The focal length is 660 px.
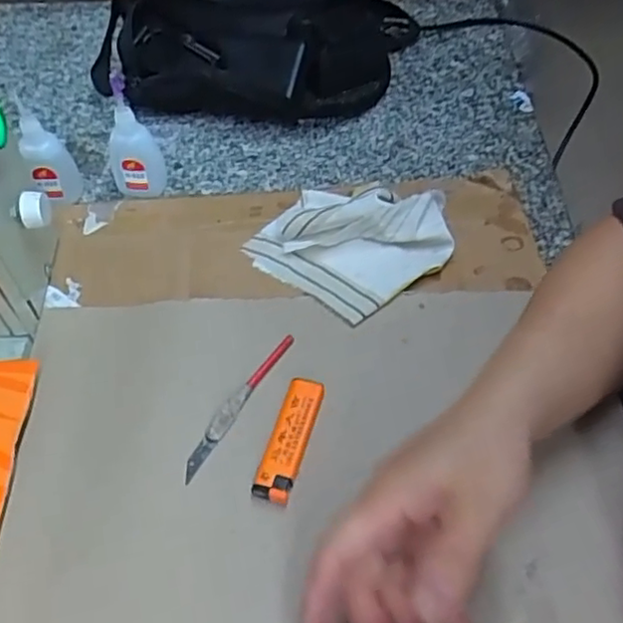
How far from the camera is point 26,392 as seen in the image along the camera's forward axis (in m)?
0.432

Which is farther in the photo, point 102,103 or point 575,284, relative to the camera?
point 102,103

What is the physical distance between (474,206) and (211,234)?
0.219 m

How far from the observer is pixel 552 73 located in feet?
5.351

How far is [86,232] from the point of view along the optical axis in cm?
54.9

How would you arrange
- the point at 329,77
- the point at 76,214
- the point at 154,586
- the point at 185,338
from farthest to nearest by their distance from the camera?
the point at 329,77 → the point at 76,214 → the point at 185,338 → the point at 154,586

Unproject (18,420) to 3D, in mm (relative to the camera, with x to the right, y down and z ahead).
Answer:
(-187, 69, 420)

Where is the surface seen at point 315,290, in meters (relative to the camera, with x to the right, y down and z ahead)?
(0.003, -0.016, 0.496)

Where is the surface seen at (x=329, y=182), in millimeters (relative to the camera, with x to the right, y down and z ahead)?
(16, -115, 589)

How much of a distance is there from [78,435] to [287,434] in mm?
135

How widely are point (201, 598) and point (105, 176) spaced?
1.263 ft

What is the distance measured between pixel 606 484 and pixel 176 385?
285mm

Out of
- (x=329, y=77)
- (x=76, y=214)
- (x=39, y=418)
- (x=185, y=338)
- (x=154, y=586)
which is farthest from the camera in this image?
(x=329, y=77)

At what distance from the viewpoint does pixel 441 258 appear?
0.510 metres

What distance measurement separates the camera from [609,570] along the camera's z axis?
0.381 meters

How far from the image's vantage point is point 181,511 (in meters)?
0.398

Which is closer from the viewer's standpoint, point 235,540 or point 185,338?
point 235,540

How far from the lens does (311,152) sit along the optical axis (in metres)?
0.615

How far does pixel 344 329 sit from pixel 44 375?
0.681 ft

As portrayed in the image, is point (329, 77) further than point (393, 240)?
Yes

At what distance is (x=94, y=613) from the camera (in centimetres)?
36.7

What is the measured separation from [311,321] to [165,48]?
329 mm

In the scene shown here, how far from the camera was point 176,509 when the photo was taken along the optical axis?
0.399 metres
